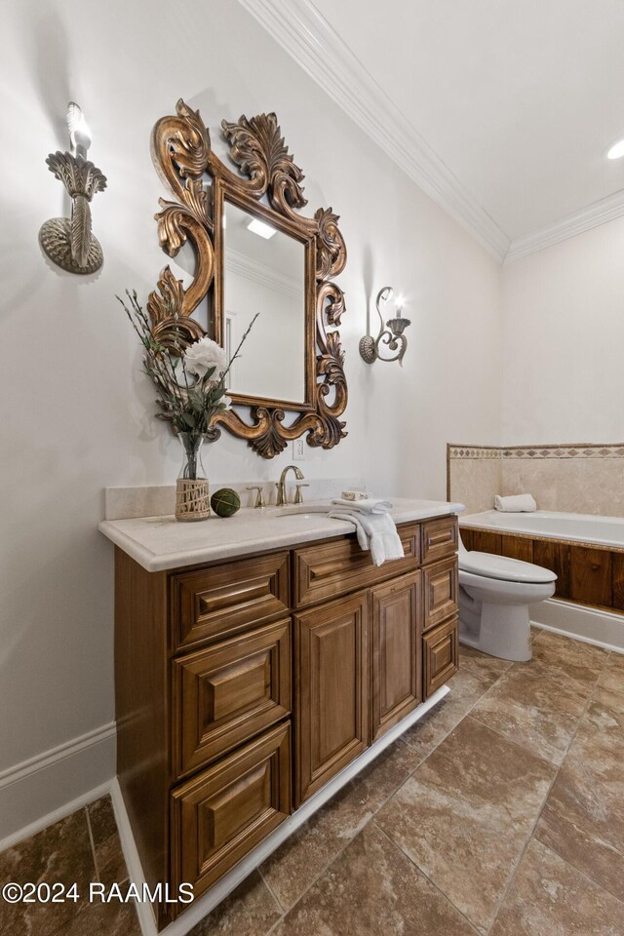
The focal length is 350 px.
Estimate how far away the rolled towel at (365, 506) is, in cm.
116.1
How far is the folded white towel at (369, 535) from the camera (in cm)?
111.1
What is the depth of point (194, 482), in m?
1.126
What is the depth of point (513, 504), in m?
2.951
